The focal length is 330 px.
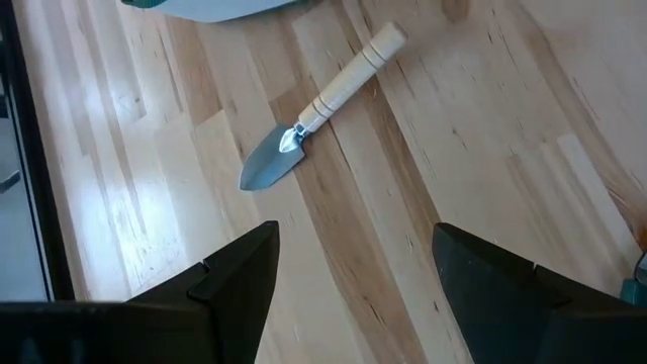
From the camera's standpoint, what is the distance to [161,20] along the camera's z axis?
1.091 feet

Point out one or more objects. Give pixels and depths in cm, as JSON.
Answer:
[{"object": "wooden-handled trowel", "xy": [318, 106], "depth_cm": 23.5}]

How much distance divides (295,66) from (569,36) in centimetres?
18.3

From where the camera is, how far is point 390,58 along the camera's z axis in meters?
0.233

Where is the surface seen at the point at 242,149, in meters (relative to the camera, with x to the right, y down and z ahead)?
(-0.072, -0.031, 0.284)

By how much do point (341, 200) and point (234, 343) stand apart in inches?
6.85

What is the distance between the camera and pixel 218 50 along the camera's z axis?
0.981 ft

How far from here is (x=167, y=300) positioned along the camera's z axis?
0.060 metres

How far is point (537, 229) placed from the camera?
19.2 cm

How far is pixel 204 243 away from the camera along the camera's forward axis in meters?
0.298

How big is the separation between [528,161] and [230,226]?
9.04 inches

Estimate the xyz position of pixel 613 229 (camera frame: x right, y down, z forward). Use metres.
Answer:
(0.158, 0.024, 0.178)

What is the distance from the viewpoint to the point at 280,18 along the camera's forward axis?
0.272 meters

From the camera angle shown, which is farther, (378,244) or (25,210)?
(25,210)

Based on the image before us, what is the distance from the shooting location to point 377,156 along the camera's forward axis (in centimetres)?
23.4

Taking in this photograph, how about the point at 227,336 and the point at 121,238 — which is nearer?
the point at 227,336

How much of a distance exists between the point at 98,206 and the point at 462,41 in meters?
0.396
